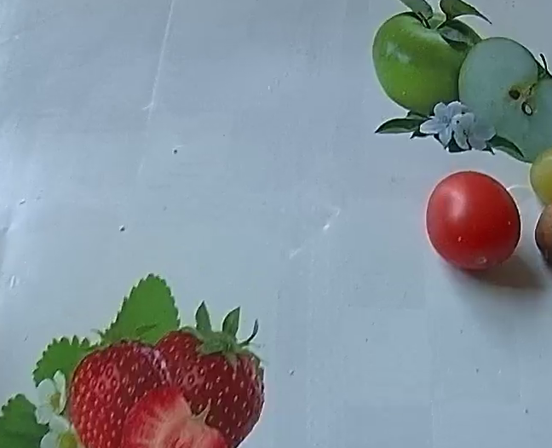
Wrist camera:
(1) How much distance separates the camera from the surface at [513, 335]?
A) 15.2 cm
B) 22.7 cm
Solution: A
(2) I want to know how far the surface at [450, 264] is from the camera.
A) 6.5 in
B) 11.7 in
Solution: A
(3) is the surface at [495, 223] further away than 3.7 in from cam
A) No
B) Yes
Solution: B
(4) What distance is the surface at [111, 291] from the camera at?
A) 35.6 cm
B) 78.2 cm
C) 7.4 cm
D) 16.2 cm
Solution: D
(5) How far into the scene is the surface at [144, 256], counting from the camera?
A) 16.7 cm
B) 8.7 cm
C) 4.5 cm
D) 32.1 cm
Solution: A
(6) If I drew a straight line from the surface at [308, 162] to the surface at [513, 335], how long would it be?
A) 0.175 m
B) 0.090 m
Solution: B
